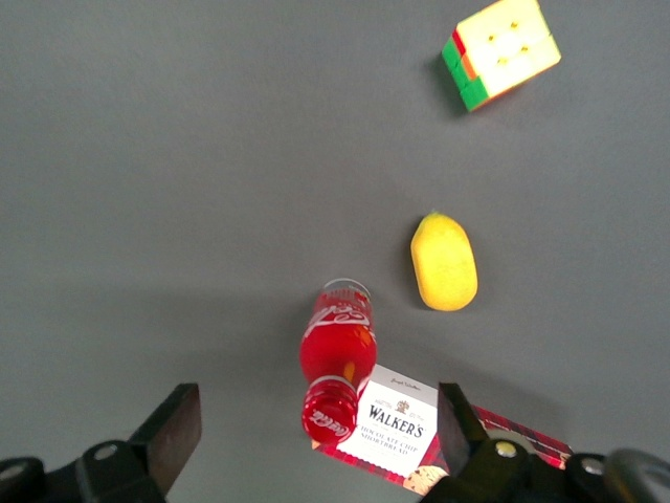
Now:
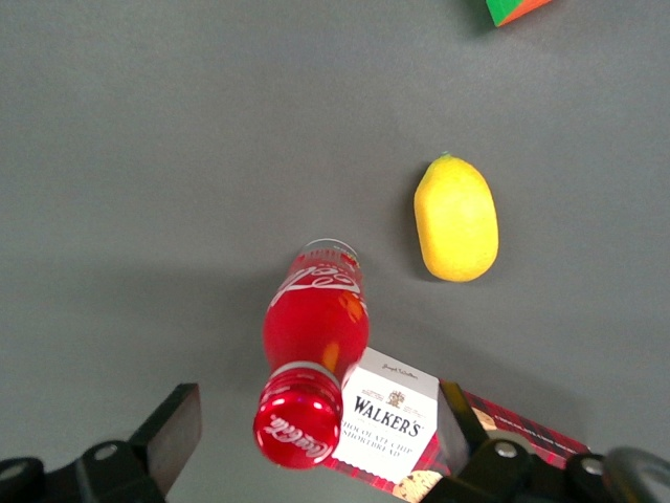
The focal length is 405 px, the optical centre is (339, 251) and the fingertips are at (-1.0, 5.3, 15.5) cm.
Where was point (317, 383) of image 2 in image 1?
[341, 389]
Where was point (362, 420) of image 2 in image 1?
[376, 425]
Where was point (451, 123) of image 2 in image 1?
[438, 185]
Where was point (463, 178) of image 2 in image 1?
[446, 232]
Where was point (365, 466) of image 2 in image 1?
[380, 463]
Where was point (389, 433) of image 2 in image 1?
[398, 435]
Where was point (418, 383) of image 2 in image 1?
[420, 393]
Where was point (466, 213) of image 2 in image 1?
[450, 258]
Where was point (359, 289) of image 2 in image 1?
[369, 321]
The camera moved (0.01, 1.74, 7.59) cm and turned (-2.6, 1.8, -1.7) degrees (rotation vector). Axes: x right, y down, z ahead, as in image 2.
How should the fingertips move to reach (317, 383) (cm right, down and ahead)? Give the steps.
In image 1: (341, 389)
Lens distortion: small
Without the rotation = (341, 389) rotated by (2.6, -1.8, 1.7) degrees = (325, 369)
Shift in y = 369 - 383 = -14 px
Pixels from centre = 369 - 251 = 118 px
Depth = (focal length * move down - pixels from centre * move ahead) / shift = (405 * 1.74 - 118 * 7.59) / (-14) = (704.7 - 895.62) / (-14) = -190.92 / (-14) = 13.6 cm
Right of the camera = (x - centre x) * depth / focal length = (317 - 339) * 13.6 / 405 = -0.7 cm
Down from the camera = (y - centre y) * depth / focal length = (383 - 251) * 13.6 / 405 = 4.4 cm
Offset = (right, down, depth) - fingertips = (-0.7, 4.4, 13.6) - (-1.0, 5.3, 15.5) = (0.3, -0.9, -1.9) cm
Would the fingertips close on that exact spot? maybe
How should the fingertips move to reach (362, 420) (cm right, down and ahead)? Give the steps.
In image 1: (376, 425)
Lens distortion: small
Without the rotation = (376, 425) rotated by (2.6, -1.8, 1.7) degrees = (358, 404)
Shift in y = 404 - 420 = -16 px
Pixels from centre = 404 - 251 = 153 px
Depth = (focal length * move down - pixels from centre * move ahead) / shift = (405 * 1.74 - 153 * 7.59) / (-16) = (704.7 - 1161.27) / (-16) = -456.57 / (-16) = 28.5 cm
Right of the camera = (x - centre x) * depth / focal length = (362 - 339) * 28.5 / 405 = 1.6 cm
Down from the camera = (y - centre y) * depth / focal length = (420 - 251) * 28.5 / 405 = 11.9 cm
Offset = (right, down, depth) - fingertips = (1.6, 11.9, 28.5) - (-1.0, 5.3, 15.5) = (2.6, 6.6, 13.0) cm
Would the fingertips close on that exact spot? no
